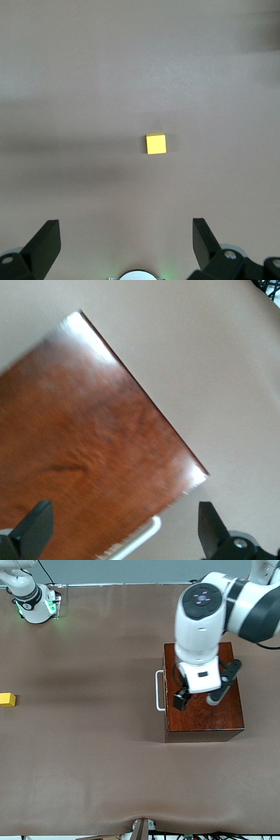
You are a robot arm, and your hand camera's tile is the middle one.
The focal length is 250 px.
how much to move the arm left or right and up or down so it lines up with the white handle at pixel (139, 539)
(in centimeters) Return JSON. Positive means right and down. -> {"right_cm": 1, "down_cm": 13}
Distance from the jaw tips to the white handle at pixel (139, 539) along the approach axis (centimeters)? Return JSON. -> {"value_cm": 19}
